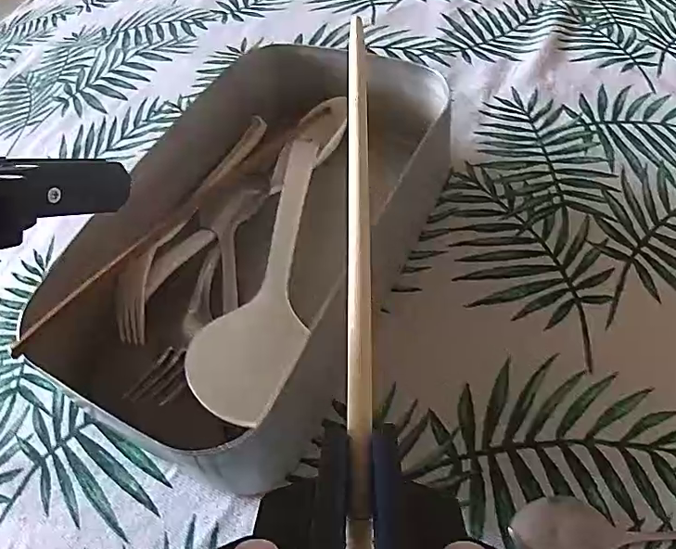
Now determine: the spot at (x=117, y=135) or the pale chopstick at pixel (x=358, y=234), which is farther from the camera?
[a] the pale chopstick at pixel (x=358, y=234)
[b] the spot at (x=117, y=135)
b
What's the depth to the spot at (x=464, y=258)?
[a] 26.1 cm
[b] 15.7 cm
a
What's the length of the vector from the pale chopstick at pixel (x=358, y=234) to the metal spoon at pixel (x=631, y=535)?
[a] 7.3 cm
[b] 15.1 cm
b
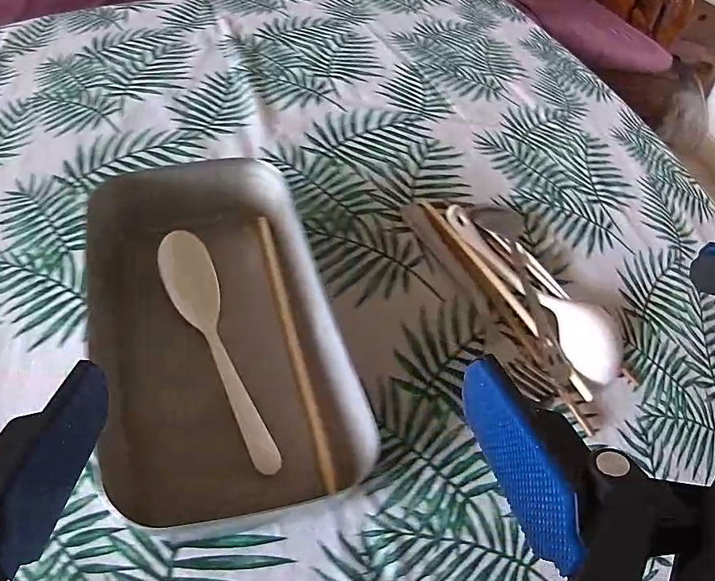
Now determine: the spot at (x=165, y=24) or the cream spoon at pixel (x=208, y=319), which is farther from the camera?
[a] the cream spoon at pixel (x=208, y=319)
[b] the spot at (x=165, y=24)
b
What's the depth to the grey tray at pixel (x=128, y=231)?
[a] 18.2 cm
[b] 29.2 cm
b
What's the length of the vector from the grey tray at pixel (x=128, y=231) to the cream spoon at pixel (x=208, y=319)?
[a] 8.2 cm
[b] 14.9 cm
a
